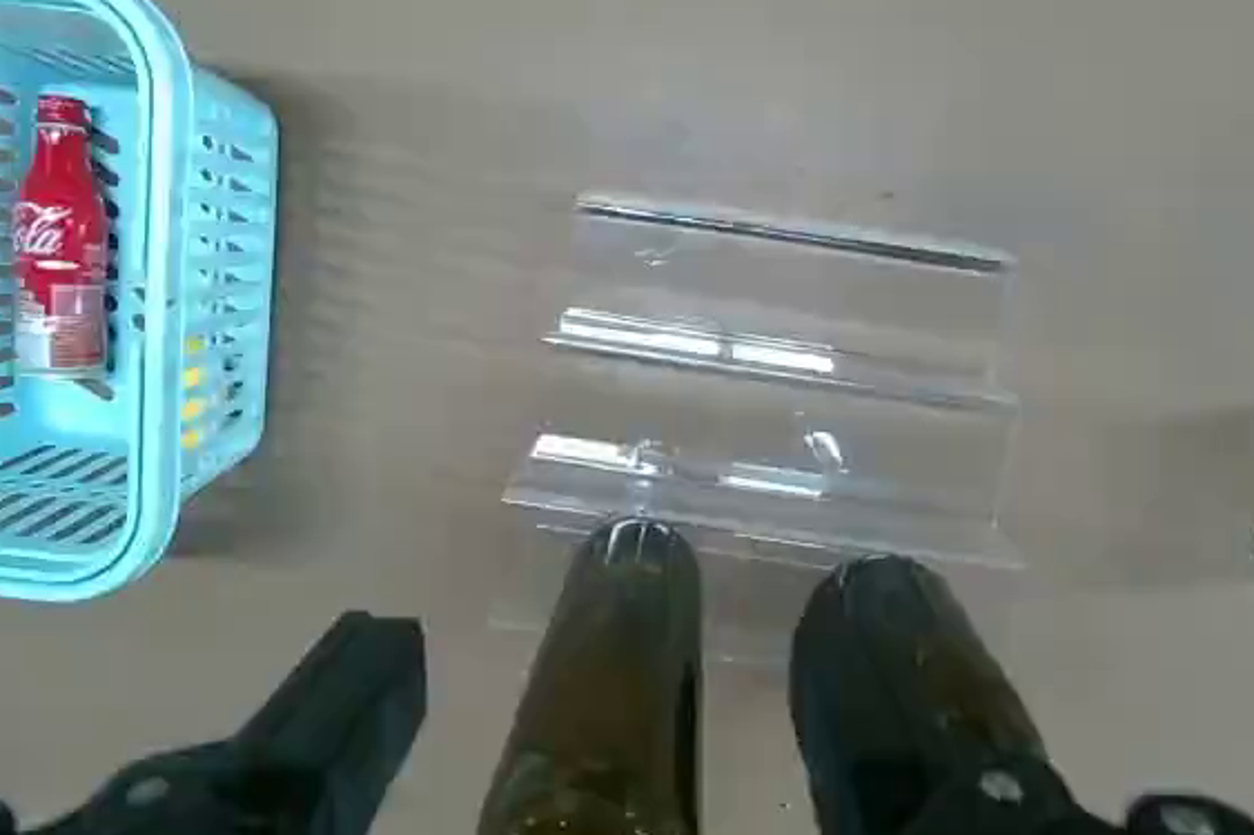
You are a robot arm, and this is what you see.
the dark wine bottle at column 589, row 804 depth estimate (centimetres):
25.6
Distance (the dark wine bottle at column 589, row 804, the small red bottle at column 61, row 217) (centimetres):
52.5
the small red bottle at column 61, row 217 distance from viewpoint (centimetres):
55.3
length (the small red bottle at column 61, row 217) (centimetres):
18.2
